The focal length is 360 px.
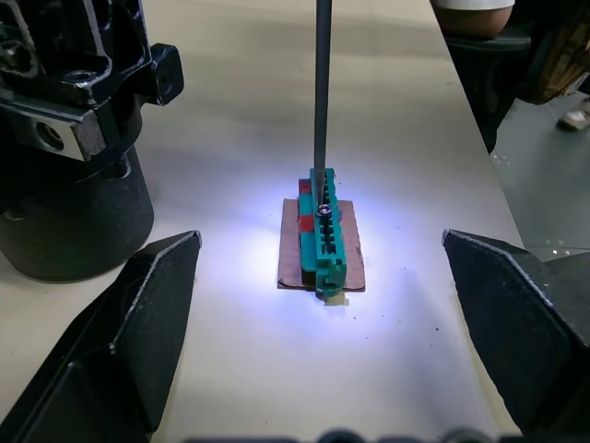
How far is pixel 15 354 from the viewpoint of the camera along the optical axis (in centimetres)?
9.7

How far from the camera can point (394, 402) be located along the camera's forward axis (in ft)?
0.31

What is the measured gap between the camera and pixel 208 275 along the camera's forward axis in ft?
0.39

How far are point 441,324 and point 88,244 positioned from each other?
109 millimetres

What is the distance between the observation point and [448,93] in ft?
0.74

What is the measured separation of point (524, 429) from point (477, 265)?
0.03 metres

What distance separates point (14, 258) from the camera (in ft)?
0.35

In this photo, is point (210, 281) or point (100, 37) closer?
point (100, 37)

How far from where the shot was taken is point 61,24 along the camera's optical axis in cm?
6.5

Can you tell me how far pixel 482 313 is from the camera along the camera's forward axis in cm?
8.1

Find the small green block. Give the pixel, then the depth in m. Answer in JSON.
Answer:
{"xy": [323, 240], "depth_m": 0.114}

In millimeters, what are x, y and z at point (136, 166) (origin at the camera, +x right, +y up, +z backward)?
(-50, 17, -113)

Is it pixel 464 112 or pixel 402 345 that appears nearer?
pixel 402 345

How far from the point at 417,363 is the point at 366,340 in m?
0.01

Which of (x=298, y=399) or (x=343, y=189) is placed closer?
(x=298, y=399)

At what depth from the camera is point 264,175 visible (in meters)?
0.16

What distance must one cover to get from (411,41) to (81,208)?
28.4 cm

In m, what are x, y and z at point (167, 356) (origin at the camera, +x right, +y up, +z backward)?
(-0.027, -0.029, -0.076)
